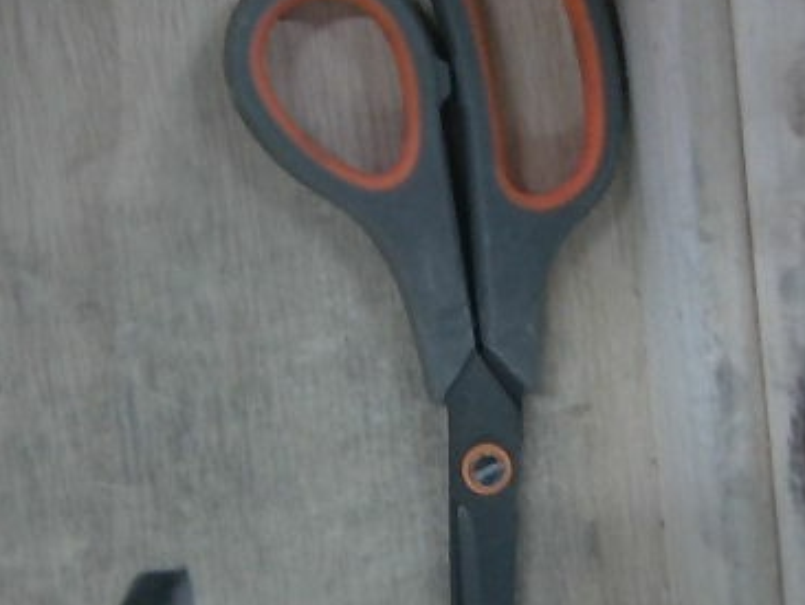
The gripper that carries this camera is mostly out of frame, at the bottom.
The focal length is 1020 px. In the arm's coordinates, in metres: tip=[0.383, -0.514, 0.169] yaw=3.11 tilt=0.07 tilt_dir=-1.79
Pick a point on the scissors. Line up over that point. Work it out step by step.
Scissors: at (469, 238)
Going straight down, the gripper lands at: (479, 490)
Gap right in the image ≈ -0.001 m
Gap up in the image ≈ 0.052 m
Image right, in the arm's axes = (cos(yaw), sin(yaw)) = (cos(3.11), sin(3.11)) = (-1.000, 0.032)
Image up, in the arm's axes = (-sin(yaw), cos(yaw)) = (-0.032, -1.000)
Move = gap right × image right + gap up × image up = -0.001 × (-1.000, 0.032) + 0.052 × (-0.032, -1.000) = (-0.001, -0.052) m
Target = tip + move = (0.383, -0.514) + (-0.001, -0.052) = (0.382, -0.566) m
Length of the move = √((-0.001)² + (-0.052)²) = 0.052 m
Lined up before moving (within 0.02 m)? 0.052 ≥ 0.02, so no
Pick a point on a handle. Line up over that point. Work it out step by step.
Handle: at (517, 227)
Going straight down, the gripper lands at: (479, 490)
Gap right in the image ≈ 0.009 m
Gap up in the image ≈ 0.054 m
Image right, in the arm's axes = (cos(yaw), sin(yaw)) = (cos(3.11), sin(3.11)) = (-1.000, 0.032)
Image up, in the arm's axes = (-sin(yaw), cos(yaw)) = (-0.032, -1.000)
Move = gap right × image right + gap up × image up = 0.009 × (-1.000, 0.032) + 0.054 × (-0.032, -1.000) = (-0.011, -0.054) m
Target = tip + move = (0.383, -0.514) + (-0.011, -0.054) = (0.372, -0.568) m
Length of the move = √((-0.011)² + (-0.054)²) = 0.055 m
Lined up before moving (within 0.02 m)? 0.055 ≥ 0.02, so no
